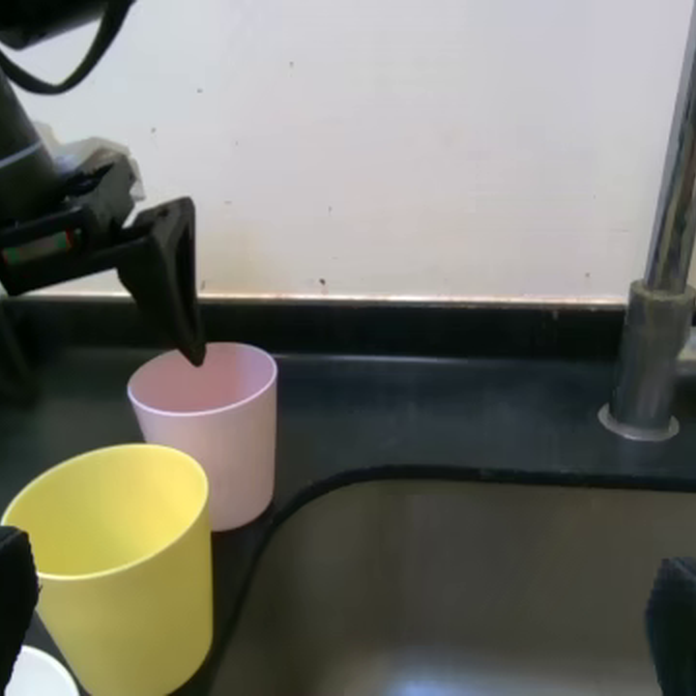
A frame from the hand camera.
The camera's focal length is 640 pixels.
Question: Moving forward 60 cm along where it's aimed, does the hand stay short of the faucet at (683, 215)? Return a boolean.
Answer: false

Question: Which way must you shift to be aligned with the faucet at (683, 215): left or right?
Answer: right

